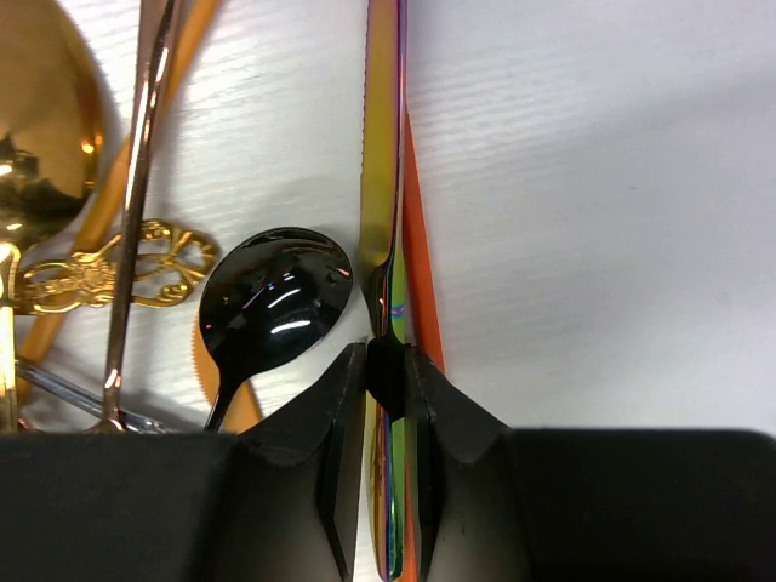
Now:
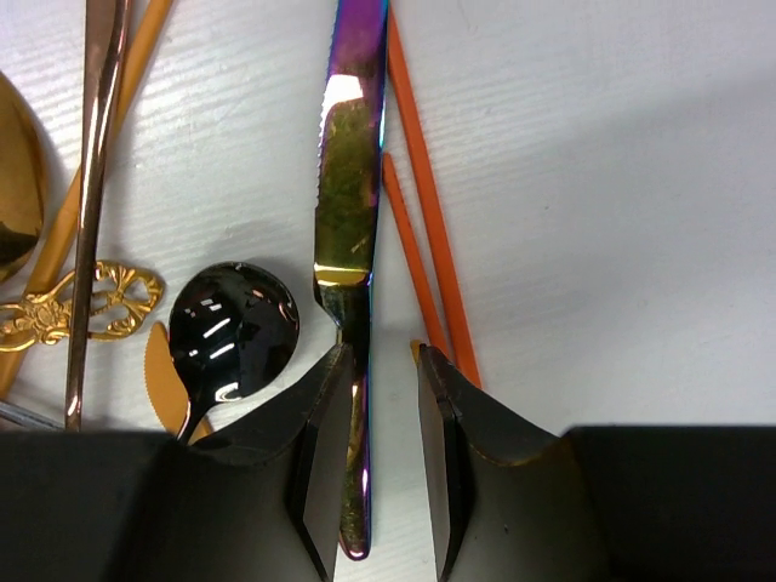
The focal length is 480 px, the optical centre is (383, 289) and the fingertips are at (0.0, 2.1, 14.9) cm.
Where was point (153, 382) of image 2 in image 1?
[201, 355]
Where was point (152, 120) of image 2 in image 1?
[219, 68]
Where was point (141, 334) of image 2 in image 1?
[191, 302]
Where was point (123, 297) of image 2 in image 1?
[174, 261]
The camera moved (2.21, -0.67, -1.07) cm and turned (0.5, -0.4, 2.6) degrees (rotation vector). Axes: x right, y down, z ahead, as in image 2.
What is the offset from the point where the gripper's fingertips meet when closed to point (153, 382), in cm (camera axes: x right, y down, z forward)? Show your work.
Match in image 1: (201, 355)
Lens distortion: small
Corrected for the turn = (201, 355) rotated by (-0.5, 0.4, -2.6) degrees = (208, 367)
Parallax in x = 208 - 153 = 55 px
Pixels from centre = 208 - 383 = -175 px
Depth = (focal length * move right - pixels from centre * move ahead) / parallax = (480 * 2.21 - (-175) * (-1.07)) / 55 = (1060.8 - 187.25) / 55 = 873.55 / 55 = 15.9 cm
Right of the camera = (x - centre x) * depth / focal length = (153 - 383) * 15.9 / 480 = -7.6 cm
Down from the camera = (y - centre y) * depth / focal length = (382 - 289) * 15.9 / 480 = 3.1 cm
From the fingertips = (right, down, depth) - fingertips = (-7.6, 3.1, 15.9) - (0.0, 2.1, 14.9) = (-7.6, 1.0, 1.0) cm
If I closed now, would that point be between the fingertips? no
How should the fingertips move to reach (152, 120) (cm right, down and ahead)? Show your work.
Match in image 1: (219, 68)
Lens distortion: small
Corrected for the turn = (219, 68) rotated by (-0.5, 0.4, -2.6) degrees = (214, 81)
Parallax in x = 214 - 152 = 62 px
Pixels from centre = 214 - 383 = -169 px
Depth = (focal length * move right - pixels from centre * move ahead) / parallax = (480 * 2.21 - (-169) * (-1.07)) / 62 = (1060.8 - 180.83) / 62 = 879.97 / 62 = 14.2 cm
Right of the camera = (x - centre x) * depth / focal length = (152 - 383) * 14.2 / 480 = -6.8 cm
Down from the camera = (y - centre y) * depth / focal length = (120 - 289) * 14.2 / 480 = -5.0 cm
From the fingertips = (right, down, depth) - fingertips = (-6.8, -5.0, 14.2) - (0.0, 2.1, 14.9) = (-6.8, -7.1, -0.7) cm
If I closed now, would that point be between the fingertips? no
